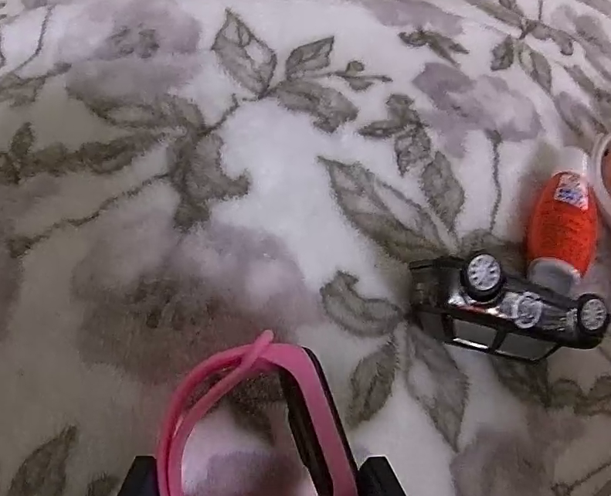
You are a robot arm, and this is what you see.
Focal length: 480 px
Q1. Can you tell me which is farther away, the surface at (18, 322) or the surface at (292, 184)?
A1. the surface at (292, 184)

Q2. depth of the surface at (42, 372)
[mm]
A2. roughly 126 mm

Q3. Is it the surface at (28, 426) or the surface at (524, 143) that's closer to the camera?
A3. the surface at (28, 426)

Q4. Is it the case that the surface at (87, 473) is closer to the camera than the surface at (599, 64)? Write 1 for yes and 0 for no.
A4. 1

